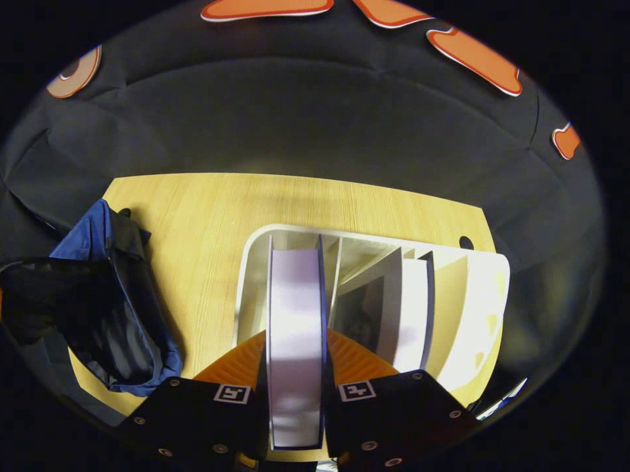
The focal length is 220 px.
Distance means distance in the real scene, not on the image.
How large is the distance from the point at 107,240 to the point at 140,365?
9.74 inches

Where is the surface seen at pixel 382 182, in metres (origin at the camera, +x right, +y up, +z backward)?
(0.150, 0.131, -0.430)

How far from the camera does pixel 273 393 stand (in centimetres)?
8.4

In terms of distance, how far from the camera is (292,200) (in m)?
0.396

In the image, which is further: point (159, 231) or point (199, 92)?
point (159, 231)

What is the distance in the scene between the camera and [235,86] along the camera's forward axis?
0.206 meters

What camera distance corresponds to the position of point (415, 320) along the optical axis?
121 millimetres

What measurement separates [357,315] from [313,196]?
28.3 centimetres

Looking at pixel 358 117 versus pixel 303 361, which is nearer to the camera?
pixel 303 361

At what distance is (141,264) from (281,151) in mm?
328

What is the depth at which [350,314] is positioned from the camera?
0.212m

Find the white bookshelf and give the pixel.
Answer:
[254,275]

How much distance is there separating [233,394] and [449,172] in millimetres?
485

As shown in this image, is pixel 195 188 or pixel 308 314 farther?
pixel 195 188

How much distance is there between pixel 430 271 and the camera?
13.8 cm

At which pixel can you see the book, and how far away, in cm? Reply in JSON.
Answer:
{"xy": [294, 340], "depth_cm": 10.7}

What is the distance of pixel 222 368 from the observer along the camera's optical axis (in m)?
0.080

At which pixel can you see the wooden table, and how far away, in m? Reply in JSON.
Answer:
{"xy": [209, 223], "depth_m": 0.350}

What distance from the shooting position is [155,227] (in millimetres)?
331

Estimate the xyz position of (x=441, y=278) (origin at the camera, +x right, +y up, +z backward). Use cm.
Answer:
(17.9, -6.4, -25.1)
